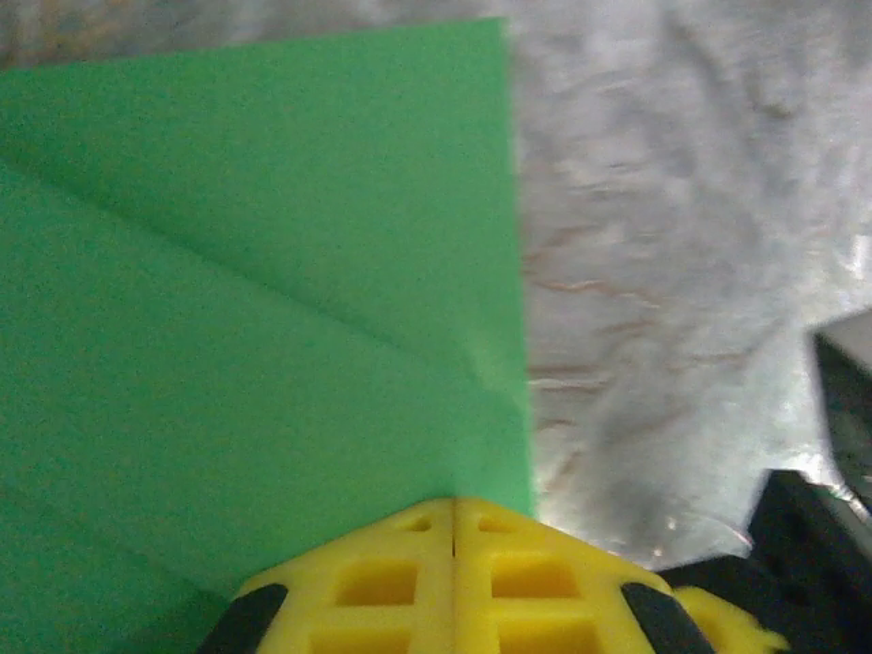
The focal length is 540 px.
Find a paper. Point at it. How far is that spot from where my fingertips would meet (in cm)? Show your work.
Where the fingertips would meet: at (450, 528), depth: about 9.3 cm
Paper: at (262, 350), depth: about 5.9 cm
Ahead = object depth - fingertip depth = 5.9 - 9.3 = -3.4 cm
Right of the fingertips: about -2.1 cm
Down from the fingertips: about -3.2 cm
Total distance = sqrt(ahead^2 + right^2 + down^2) = sqrt((-3.4)^2 + (-2.1)^2 + (-3.2)^2) = 5.1 cm
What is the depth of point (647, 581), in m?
0.064
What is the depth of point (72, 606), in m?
0.052
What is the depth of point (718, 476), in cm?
19.7
